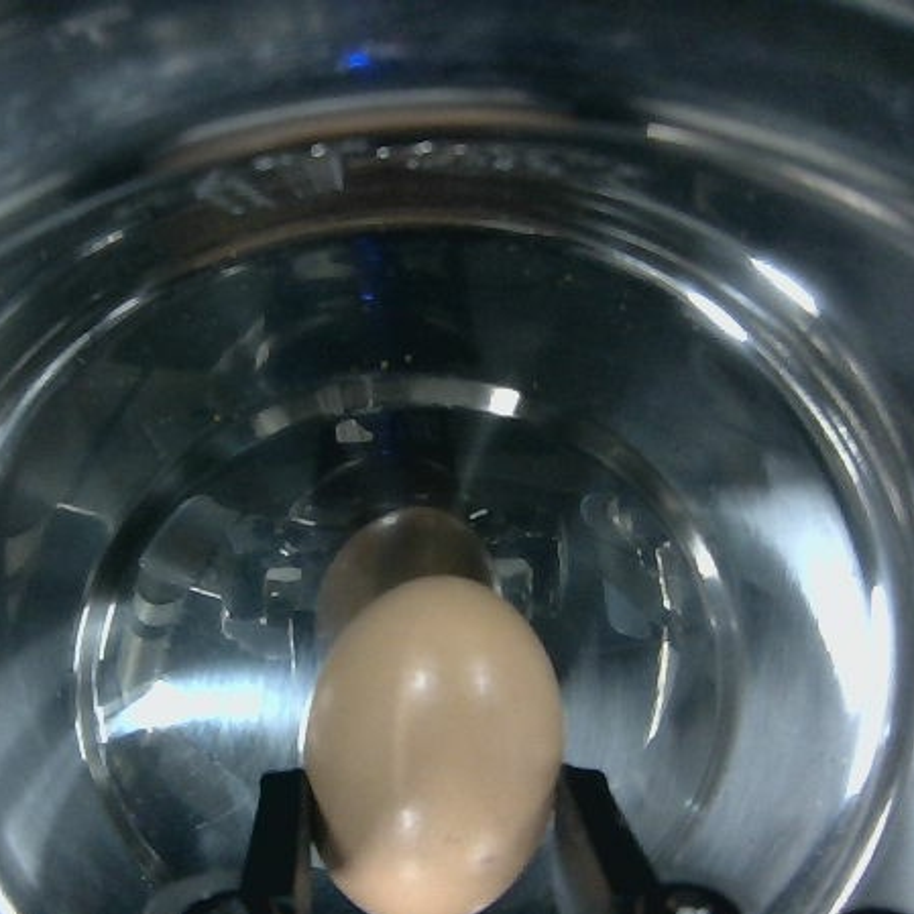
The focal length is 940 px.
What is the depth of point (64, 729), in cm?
16.3
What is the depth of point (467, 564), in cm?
20.1
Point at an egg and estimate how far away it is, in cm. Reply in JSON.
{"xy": [434, 723], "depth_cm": 14.7}
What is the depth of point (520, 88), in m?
0.121
